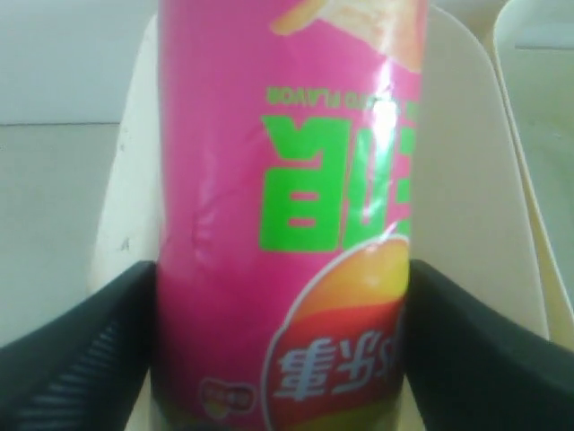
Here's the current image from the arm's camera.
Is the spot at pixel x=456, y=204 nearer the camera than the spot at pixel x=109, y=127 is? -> yes
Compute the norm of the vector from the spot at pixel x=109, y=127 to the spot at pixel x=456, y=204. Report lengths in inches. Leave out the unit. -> 10.5
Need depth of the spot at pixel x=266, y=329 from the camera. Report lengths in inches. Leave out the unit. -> 3.4
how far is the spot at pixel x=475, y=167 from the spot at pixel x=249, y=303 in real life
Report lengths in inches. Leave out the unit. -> 6.9
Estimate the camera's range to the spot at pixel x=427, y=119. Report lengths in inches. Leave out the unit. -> 10.3
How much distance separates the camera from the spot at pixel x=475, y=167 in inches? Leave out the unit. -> 8.8
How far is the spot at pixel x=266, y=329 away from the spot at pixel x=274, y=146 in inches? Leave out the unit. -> 1.4
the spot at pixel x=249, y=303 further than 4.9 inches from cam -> no
